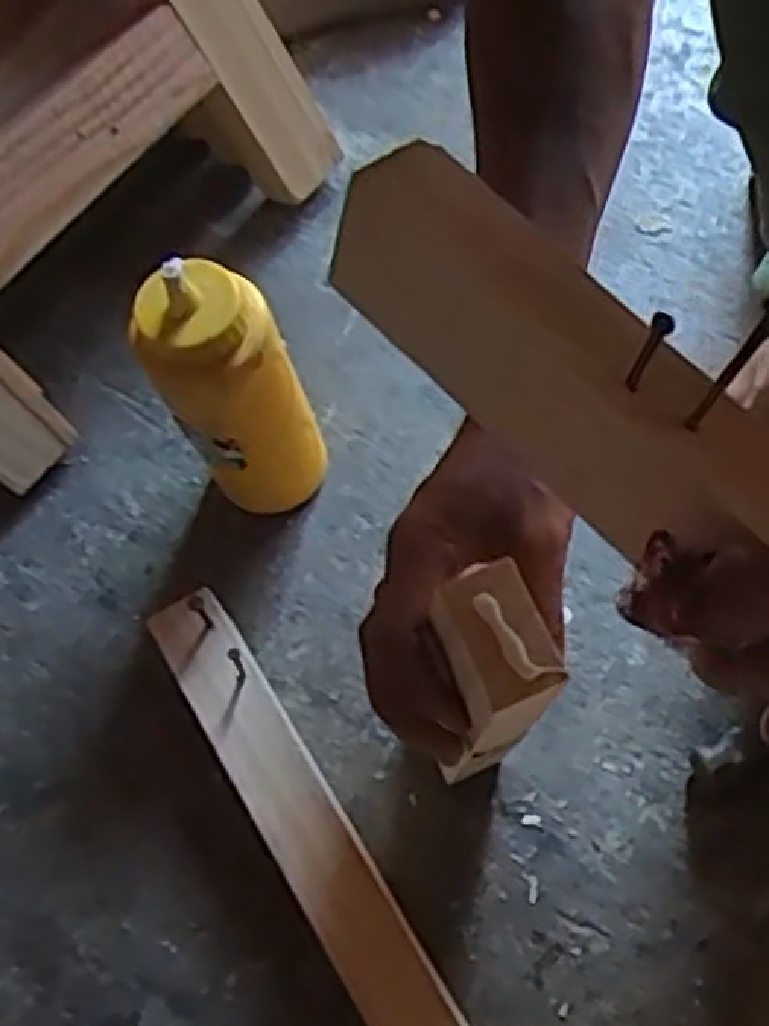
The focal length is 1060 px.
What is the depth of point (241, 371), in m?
0.504
